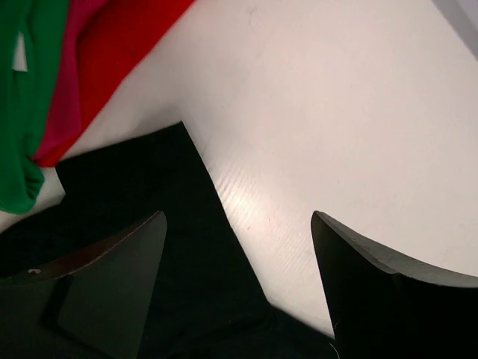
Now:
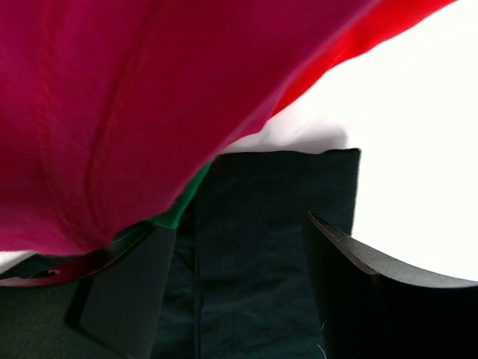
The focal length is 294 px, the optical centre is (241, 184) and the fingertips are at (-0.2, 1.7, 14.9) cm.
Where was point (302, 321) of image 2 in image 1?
[215, 279]
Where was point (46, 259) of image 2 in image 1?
out of view
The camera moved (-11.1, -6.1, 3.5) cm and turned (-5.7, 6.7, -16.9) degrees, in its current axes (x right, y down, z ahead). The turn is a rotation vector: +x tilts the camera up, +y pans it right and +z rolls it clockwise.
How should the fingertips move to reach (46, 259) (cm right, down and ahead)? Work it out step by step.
Same point in image 1: out of view, so can't triangulate
Depth ≈ 14.7 cm
Right of the camera ≈ -9.9 cm
Down from the camera ≈ 3.8 cm
Offset = (right, down, depth) - fingertips = (-9.9, 3.8, 14.7) - (-0.2, 1.7, 14.9) = (-9.7, 2.1, -0.2) cm
Between the fingers? no
